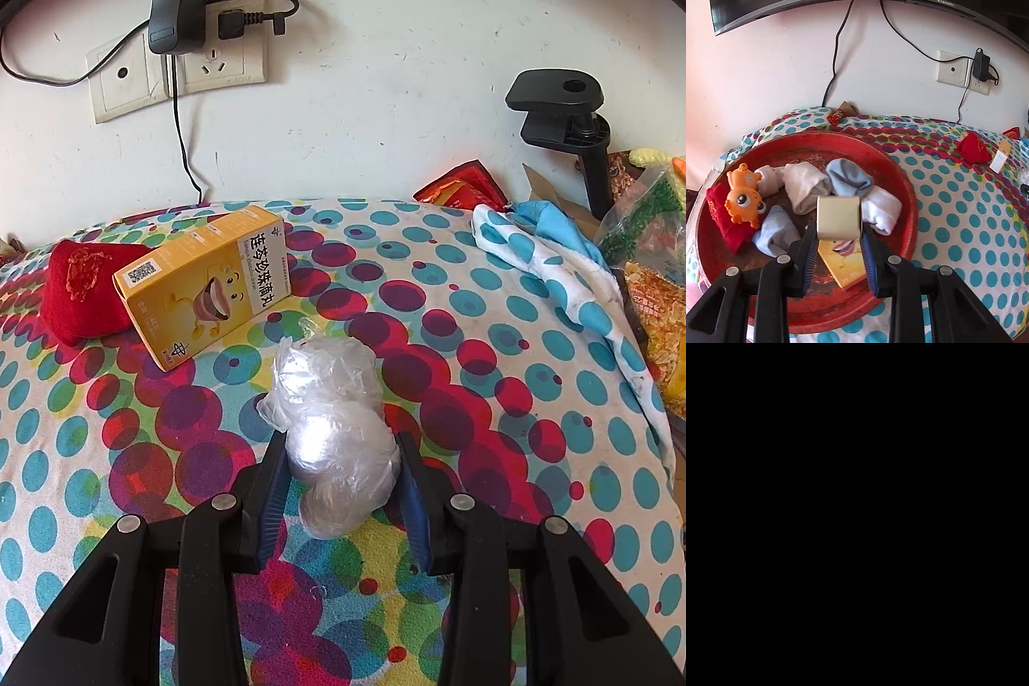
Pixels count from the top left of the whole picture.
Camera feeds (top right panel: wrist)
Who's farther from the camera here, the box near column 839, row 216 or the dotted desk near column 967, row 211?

The dotted desk, it's more distant.

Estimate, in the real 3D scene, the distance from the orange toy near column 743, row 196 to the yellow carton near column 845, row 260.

Around 5.4 inches.

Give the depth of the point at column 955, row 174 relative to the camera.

That's 11.6 inches.

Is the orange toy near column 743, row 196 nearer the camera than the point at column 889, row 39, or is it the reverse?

The orange toy near column 743, row 196 is closer.

